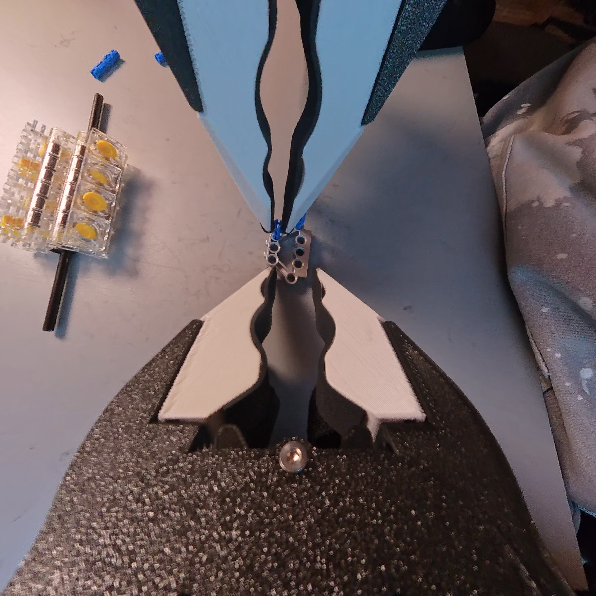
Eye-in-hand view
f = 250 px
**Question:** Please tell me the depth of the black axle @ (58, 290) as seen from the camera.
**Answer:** Approx. 13.3 cm.

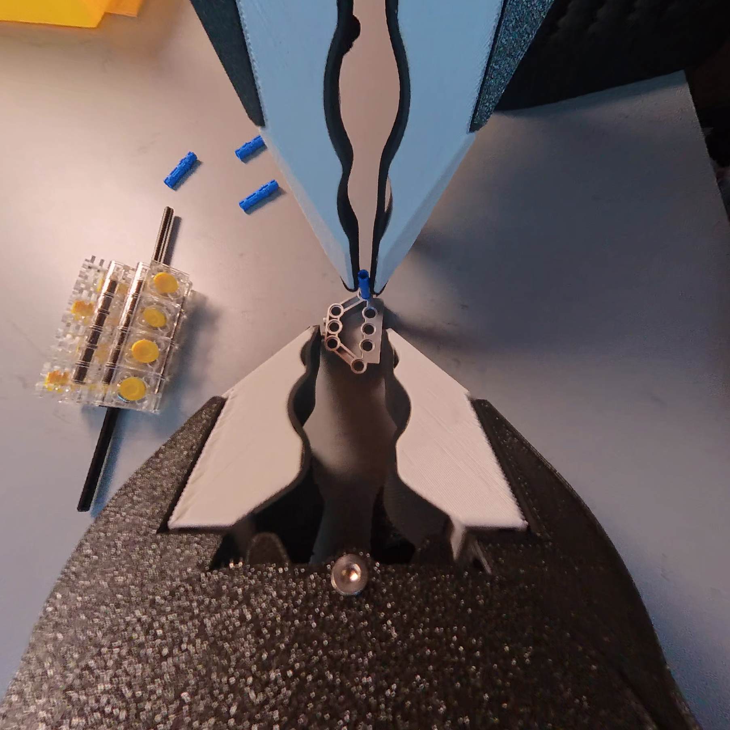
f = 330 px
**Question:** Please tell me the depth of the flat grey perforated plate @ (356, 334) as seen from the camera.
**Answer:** Approx. 15.7 cm.

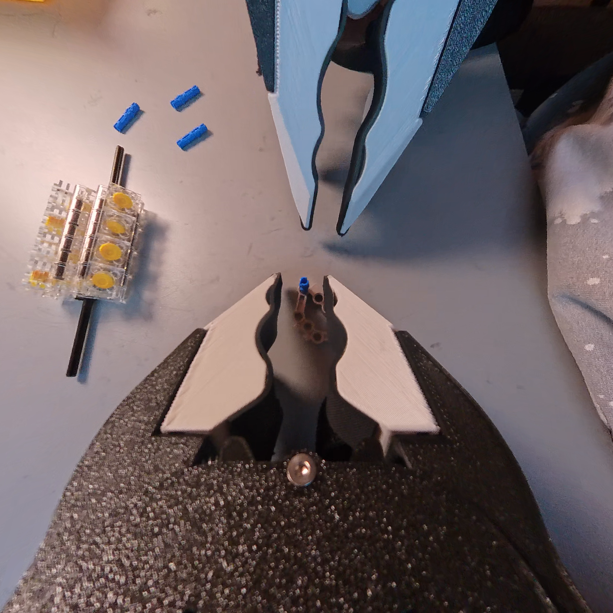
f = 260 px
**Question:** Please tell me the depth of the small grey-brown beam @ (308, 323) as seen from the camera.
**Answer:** Approx. 15.5 cm.

